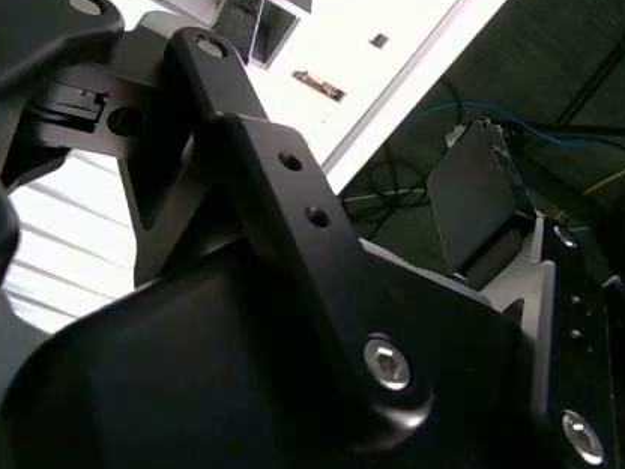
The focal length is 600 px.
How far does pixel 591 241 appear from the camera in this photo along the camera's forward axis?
1.503 metres

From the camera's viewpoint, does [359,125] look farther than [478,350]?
Yes

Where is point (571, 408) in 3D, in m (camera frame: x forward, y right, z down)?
(0.081, 0.035, 0.023)

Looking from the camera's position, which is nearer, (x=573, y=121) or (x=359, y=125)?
(x=359, y=125)

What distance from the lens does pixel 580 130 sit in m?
1.207

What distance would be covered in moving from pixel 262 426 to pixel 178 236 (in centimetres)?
4.4

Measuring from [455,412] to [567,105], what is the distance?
1.328 metres

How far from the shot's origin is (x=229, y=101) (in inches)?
3.92

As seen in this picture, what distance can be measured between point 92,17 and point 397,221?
143.0 centimetres

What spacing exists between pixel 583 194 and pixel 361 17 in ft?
4.193

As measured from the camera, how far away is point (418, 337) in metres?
0.077

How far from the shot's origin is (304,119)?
13.48 inches

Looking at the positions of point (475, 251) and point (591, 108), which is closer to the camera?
point (475, 251)

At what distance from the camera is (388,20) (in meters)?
0.299

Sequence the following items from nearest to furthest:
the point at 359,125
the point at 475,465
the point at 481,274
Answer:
the point at 475,465, the point at 481,274, the point at 359,125

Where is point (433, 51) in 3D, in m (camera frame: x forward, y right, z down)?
(0.310, 0.064, -0.097)

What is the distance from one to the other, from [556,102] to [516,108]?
0.086 meters

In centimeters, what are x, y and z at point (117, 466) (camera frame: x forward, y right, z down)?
(5.6, -1.8, 2.1)

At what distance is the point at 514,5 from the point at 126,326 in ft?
3.965

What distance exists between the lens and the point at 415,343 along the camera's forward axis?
2.99 inches

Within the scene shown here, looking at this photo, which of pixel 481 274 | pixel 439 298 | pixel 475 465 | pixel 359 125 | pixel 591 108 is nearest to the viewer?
pixel 475 465

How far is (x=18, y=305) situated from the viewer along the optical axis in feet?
1.512

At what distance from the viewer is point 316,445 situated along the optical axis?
6.7 centimetres
